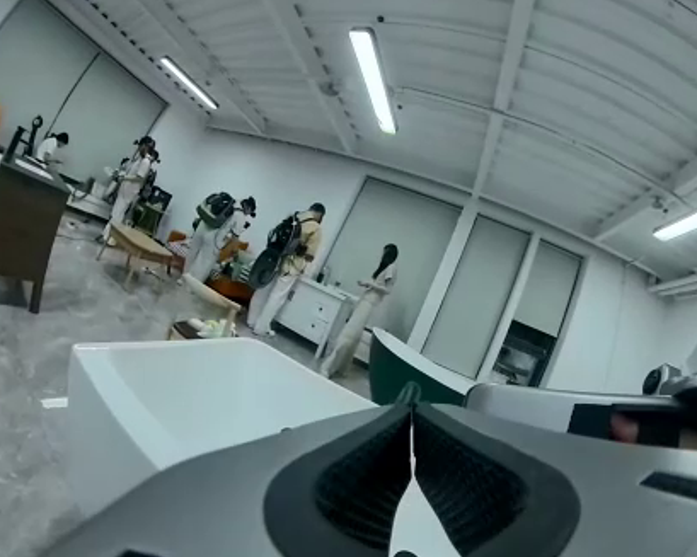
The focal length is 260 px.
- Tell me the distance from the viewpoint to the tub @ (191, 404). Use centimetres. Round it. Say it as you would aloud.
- Seventy-nine centimetres
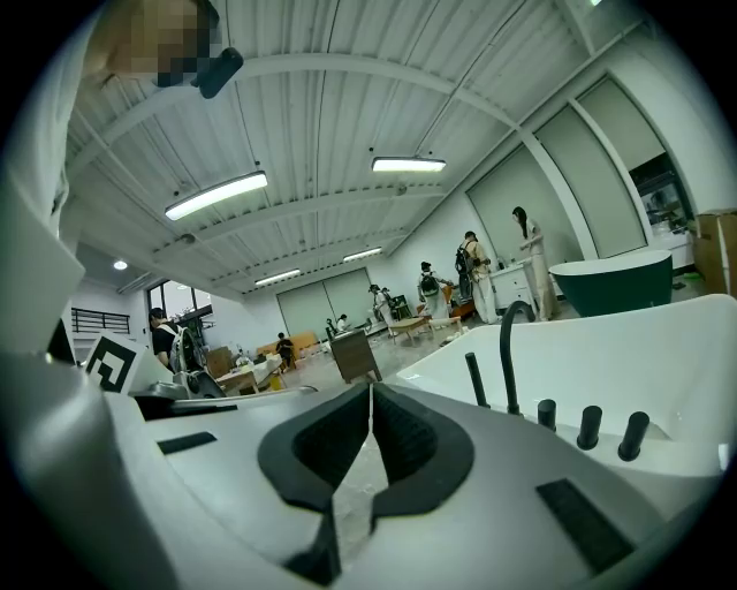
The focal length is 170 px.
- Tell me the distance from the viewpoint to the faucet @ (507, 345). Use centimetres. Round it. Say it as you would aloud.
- Thirty-two centimetres
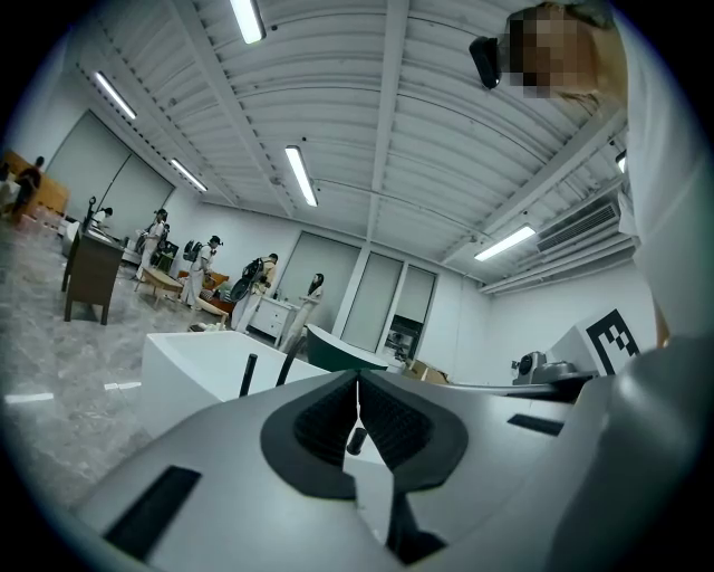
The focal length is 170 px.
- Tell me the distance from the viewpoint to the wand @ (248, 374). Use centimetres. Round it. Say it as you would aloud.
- Forty-five centimetres
